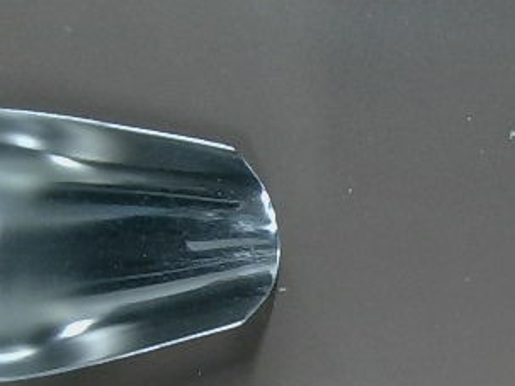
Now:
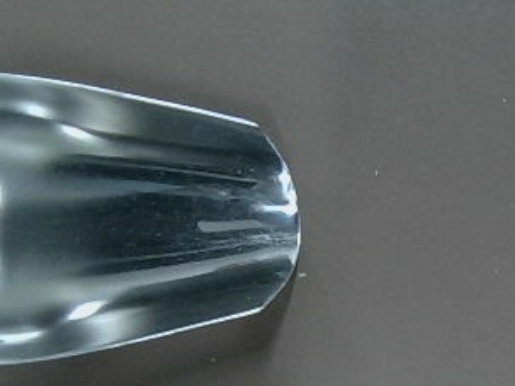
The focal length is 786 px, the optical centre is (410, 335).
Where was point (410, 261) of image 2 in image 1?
[385, 273]
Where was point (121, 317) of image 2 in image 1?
[110, 333]
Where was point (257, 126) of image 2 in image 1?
[234, 150]
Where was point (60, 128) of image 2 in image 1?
[49, 158]
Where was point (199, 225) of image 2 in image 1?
[184, 245]
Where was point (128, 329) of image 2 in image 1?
[117, 344]
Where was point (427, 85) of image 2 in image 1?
[396, 107]
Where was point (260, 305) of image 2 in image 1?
[242, 318]
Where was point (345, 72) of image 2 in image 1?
[318, 97]
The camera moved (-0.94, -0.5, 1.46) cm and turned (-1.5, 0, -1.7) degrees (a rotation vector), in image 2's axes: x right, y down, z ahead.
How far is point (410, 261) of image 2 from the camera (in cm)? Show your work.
In image 1: (385, 273)
Lens distortion: small
With the camera's turn undone = (385, 273) rotated by (1.5, 0, 1.7) degrees = (387, 252)
Shift in x = 387 - 410 = -23 px
Pixels from centre = 387 - 410 = -23 px
Depth = (focal length * move right - pixels from centre * move ahead) / shift = (786 * (-0.94) - (-23) * 1.46) / (-23) = (-738.84 - (-33.58)) / (-23) = -705.26 / (-23) = 30.7 cm
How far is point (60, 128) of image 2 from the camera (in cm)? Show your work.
In image 1: (49, 158)
Lens distortion: small
With the camera's turn undone = (49, 158) rotated by (1.5, 0, 1.7) degrees = (52, 126)
Shift in x = 52 - 60 = -8 px, too small to triangulate
Estimated depth: about 27.7 cm
